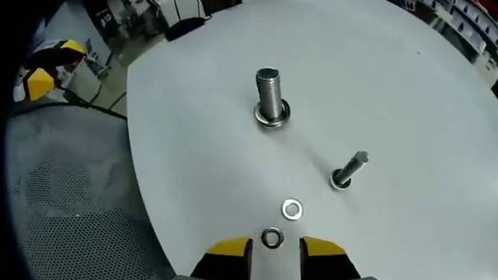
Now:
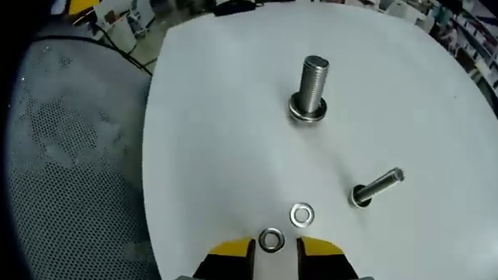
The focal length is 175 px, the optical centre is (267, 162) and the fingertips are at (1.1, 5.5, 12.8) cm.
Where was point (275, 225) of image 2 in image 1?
[272, 224]
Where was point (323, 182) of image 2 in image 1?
[303, 175]
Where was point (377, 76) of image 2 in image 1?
[334, 58]
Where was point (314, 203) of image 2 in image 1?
[300, 196]
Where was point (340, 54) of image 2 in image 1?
[294, 48]
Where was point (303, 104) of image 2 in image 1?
[268, 112]
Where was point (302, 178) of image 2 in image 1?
[283, 177]
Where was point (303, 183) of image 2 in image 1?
[287, 181]
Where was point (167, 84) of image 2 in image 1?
[142, 124]
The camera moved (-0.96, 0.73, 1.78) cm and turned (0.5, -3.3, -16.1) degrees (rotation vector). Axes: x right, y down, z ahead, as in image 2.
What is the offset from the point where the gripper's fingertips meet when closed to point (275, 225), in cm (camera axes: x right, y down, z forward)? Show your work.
Match in image 1: (272, 224)
Lens distortion: too large to triangulate
Depth ≈ 12.9 cm
Right of the camera ≈ 0.6 cm
Down from the camera ≈ 4.9 cm
From the fingertips = (right, down, depth) - fingertips = (0.6, 4.9, 12.9) - (1.1, 5.5, 12.8) = (-0.5, -0.6, 0.1) cm
Between the fingers? yes
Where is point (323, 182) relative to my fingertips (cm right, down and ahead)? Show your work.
Match in image 1: (303, 175)
Lens distortion: too large to triangulate
Depth ≈ 14.2 cm
Right of the camera ≈ 4.7 cm
Down from the camera ≈ 1.7 cm
From the fingertips = (right, down, depth) - fingertips = (4.7, 1.7, 14.2) - (1.1, 5.5, 12.8) = (3.6, -3.8, 1.4) cm
Between the fingers? no
